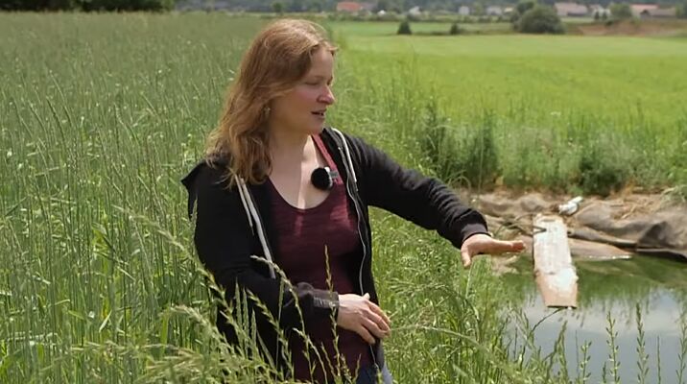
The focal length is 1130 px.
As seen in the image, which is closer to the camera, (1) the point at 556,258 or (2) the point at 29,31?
(1) the point at 556,258

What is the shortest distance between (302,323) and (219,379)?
198mm

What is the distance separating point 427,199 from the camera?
2.80m

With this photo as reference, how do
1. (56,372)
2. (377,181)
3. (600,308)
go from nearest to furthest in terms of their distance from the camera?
(56,372)
(377,181)
(600,308)

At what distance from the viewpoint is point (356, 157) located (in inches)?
106

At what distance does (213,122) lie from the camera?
543 centimetres

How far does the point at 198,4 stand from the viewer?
51.3 meters

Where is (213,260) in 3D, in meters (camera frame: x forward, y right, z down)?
(2.42, -0.28, 0.15)

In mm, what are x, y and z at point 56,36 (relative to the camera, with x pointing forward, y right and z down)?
(12133, -3086, -1664)

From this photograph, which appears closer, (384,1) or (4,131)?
(4,131)

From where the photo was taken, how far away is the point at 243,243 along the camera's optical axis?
7.92ft

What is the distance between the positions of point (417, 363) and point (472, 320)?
0.69m

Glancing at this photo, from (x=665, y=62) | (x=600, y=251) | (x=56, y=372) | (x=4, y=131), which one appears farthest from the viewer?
(x=665, y=62)

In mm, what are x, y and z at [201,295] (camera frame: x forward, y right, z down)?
(3119, -391, 285)

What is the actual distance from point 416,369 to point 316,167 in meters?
0.60

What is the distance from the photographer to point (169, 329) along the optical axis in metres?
2.82

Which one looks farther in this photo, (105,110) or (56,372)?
(105,110)

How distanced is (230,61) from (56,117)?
20.7 feet

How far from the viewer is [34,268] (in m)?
2.97

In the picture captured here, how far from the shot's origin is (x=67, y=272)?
9.45 feet

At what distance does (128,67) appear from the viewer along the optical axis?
27.3 feet

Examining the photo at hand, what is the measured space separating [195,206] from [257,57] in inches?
16.1

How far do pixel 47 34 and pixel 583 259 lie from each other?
6785 mm
